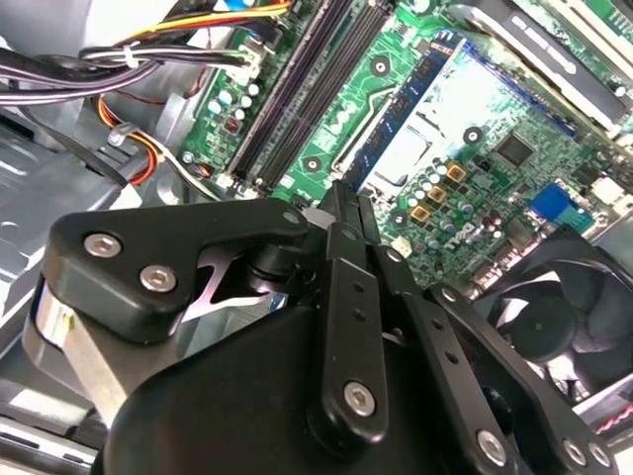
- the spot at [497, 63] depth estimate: 0.202 m
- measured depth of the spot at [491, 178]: 0.269 m
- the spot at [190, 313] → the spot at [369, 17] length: 0.196 m
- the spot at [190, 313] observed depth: 0.097 m
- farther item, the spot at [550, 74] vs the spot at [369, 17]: the spot at [369, 17]
